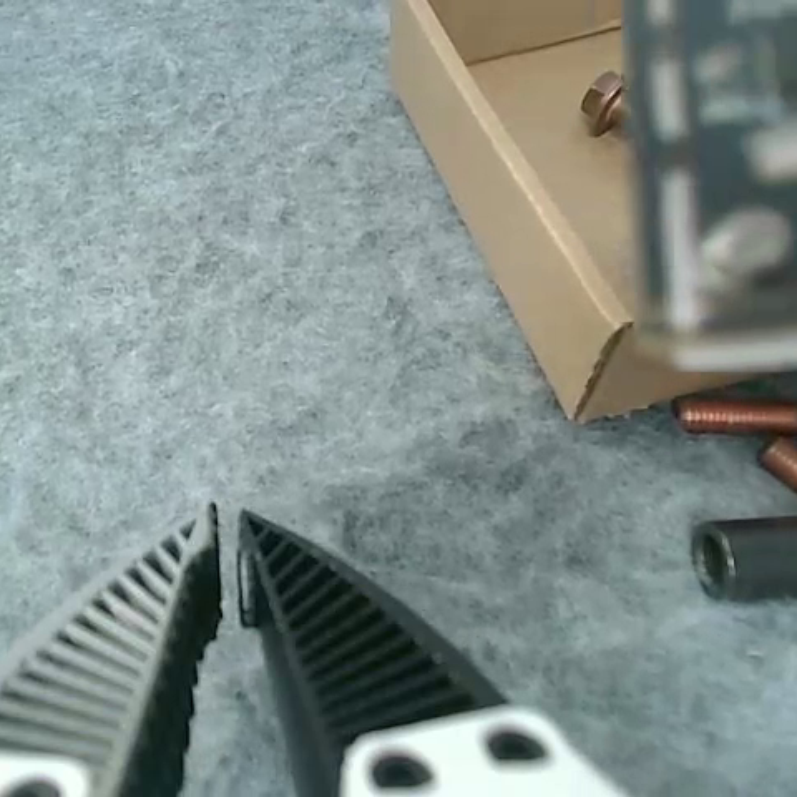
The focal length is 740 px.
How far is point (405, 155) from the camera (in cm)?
23.1
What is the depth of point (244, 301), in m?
0.206
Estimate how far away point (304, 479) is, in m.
0.181
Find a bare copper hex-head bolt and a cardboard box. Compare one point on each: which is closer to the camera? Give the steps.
Bare copper hex-head bolt: pixel (606, 112), depth ≈ 22.3 cm
Cardboard box: pixel (492, 75), depth ≈ 24.8 cm
Comparison: 22.3 < 24.8
Answer: bare copper hex-head bolt
